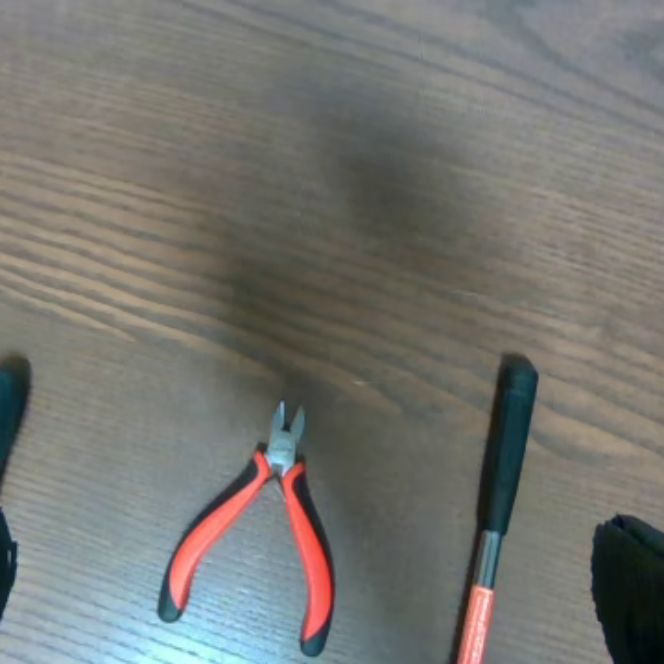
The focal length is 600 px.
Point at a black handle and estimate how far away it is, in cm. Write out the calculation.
Position in the image: (515, 375)
Edges: (490, 529), (522, 357)
Size in pixels = √((522 - 490)² + (529 - 357)²) = 175 px
Actual size ≈ 8.4 cm
Depth = focal length · actual size / size in pixels = 600 · 8.4 / 175 = 28.8 cm
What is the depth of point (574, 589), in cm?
27.8
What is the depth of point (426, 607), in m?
0.27
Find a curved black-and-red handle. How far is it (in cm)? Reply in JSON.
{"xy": [220, 515], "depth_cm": 26.8}
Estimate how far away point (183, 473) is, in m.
0.28
